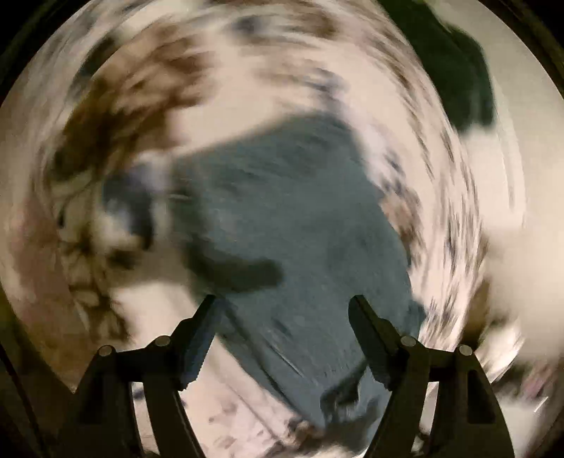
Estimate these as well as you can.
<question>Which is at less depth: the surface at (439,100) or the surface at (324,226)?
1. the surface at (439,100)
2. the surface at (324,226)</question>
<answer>2.</answer>
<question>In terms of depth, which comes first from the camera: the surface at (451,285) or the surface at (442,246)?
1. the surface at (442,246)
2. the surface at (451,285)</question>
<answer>1.</answer>
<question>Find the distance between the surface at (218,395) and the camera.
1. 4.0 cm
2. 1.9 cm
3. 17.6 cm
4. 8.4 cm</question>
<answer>3.</answer>
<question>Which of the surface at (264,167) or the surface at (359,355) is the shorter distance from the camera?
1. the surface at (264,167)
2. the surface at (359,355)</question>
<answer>1.</answer>
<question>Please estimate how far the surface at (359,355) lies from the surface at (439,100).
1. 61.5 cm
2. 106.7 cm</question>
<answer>2.</answer>
